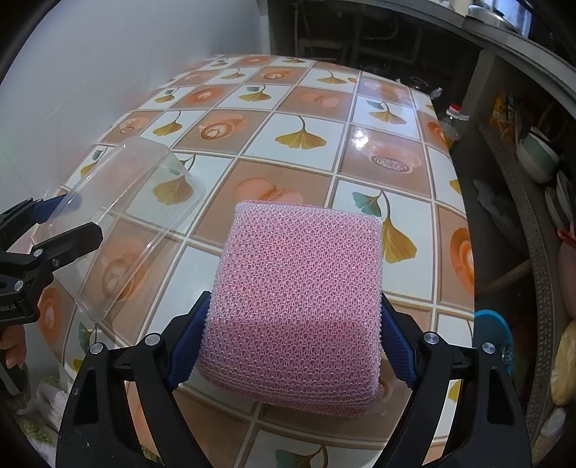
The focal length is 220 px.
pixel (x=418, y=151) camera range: 0.21m
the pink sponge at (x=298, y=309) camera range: 0.09m
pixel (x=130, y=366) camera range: 0.05m
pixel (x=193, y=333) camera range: 0.08m
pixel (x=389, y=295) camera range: 0.14m
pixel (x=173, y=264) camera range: 0.15m
